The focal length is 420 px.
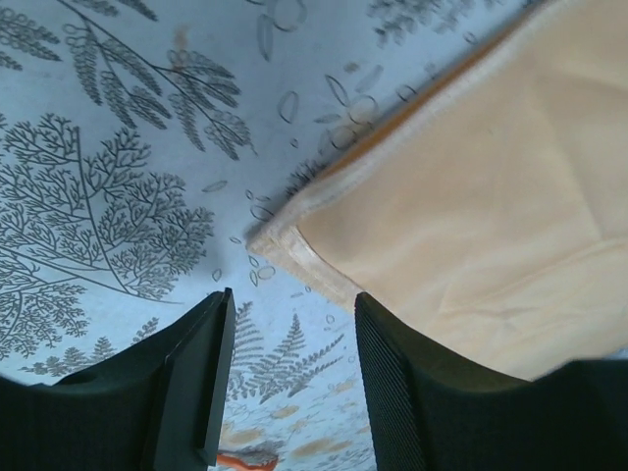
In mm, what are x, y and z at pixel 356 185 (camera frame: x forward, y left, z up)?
(140, -14, 16)

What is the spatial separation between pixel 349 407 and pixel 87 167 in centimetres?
28.0

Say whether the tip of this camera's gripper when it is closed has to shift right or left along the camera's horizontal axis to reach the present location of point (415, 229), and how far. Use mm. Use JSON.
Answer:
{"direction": "right", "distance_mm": 49}

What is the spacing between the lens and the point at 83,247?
12.3 centimetres

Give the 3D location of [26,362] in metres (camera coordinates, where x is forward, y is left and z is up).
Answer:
(0.153, 0.109, -0.048)

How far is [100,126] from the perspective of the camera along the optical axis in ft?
0.324

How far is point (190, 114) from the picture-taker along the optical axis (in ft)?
0.344

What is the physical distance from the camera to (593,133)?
16.9cm

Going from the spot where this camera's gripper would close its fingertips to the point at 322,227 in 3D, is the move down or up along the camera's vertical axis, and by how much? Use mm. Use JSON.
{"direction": "up", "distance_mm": 23}

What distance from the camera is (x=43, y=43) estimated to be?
0.271 ft

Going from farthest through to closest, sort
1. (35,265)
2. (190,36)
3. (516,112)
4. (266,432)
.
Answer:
(266,432) → (516,112) → (35,265) → (190,36)

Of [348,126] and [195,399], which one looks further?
[348,126]

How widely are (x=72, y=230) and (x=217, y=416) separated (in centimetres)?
6.7

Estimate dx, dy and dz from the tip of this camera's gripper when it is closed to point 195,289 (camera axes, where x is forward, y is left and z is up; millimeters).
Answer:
(7, 36, 0)

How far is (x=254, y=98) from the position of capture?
0.108m

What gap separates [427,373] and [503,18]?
0.099 metres

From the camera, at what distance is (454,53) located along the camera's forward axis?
12.0cm

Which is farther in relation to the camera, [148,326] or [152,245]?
[148,326]

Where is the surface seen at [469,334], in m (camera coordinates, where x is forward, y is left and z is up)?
(0.281, -0.102, -0.065)

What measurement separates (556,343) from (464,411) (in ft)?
1.299

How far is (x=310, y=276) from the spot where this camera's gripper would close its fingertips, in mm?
22

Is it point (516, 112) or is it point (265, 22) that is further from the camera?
point (516, 112)

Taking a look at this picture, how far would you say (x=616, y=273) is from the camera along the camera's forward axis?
29.6 cm

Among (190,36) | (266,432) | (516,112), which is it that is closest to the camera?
(190,36)

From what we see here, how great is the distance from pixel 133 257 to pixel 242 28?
78 mm

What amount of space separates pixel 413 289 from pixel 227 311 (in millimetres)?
111

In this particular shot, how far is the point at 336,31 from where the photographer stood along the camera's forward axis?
103mm
